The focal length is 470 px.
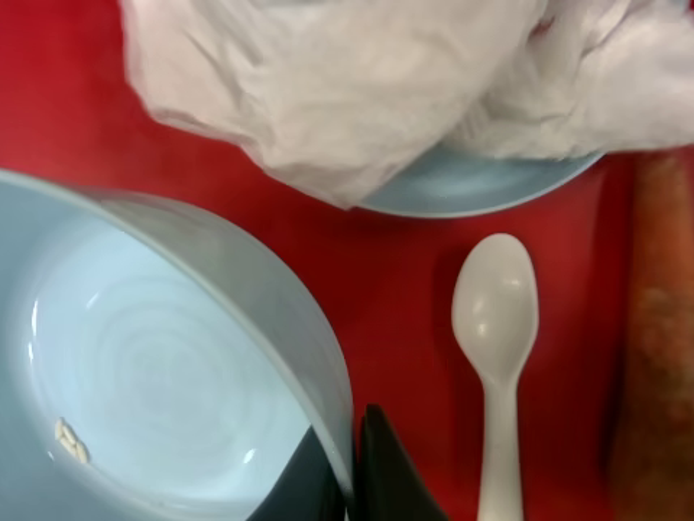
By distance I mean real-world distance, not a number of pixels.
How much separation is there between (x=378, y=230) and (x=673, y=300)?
10.9cm

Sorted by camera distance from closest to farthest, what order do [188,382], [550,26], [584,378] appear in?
[188,382] → [550,26] → [584,378]

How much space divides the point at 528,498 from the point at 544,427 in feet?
0.097

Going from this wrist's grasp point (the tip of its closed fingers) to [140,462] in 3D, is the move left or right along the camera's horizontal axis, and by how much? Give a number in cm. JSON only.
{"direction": "left", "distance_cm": 5.7}

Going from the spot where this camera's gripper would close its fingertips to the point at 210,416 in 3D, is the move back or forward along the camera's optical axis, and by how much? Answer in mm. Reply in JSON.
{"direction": "forward", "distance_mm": 25}

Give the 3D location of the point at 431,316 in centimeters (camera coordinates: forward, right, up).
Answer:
(18.2, 3.3, -2.2)

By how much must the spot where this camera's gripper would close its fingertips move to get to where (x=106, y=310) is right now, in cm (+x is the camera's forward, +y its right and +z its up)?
(2.3, -6.1, 2.2)

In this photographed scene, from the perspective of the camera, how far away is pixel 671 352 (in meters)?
0.162

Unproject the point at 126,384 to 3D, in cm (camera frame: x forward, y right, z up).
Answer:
(12.3, -5.8, -3.2)

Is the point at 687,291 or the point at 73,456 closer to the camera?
the point at 73,456

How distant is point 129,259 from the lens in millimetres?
111

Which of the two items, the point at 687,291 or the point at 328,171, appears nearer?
the point at 328,171

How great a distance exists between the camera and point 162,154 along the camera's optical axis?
178 mm

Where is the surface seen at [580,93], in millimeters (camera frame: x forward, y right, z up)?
(149, 75, 54)

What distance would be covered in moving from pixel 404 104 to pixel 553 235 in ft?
0.294

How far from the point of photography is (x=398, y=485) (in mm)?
62

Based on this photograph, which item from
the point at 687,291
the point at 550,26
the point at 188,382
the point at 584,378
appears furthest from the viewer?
the point at 584,378

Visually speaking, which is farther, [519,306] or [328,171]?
[519,306]

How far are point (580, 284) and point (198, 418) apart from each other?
148 mm

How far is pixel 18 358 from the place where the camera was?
12.6cm

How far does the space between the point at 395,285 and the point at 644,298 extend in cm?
9.1

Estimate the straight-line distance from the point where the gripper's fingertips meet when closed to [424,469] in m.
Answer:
0.105

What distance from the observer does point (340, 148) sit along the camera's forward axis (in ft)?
0.438

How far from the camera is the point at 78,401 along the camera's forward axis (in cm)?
12.7

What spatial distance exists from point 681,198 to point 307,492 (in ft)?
0.573

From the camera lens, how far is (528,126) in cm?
15.3

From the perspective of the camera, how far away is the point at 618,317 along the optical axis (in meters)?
0.184
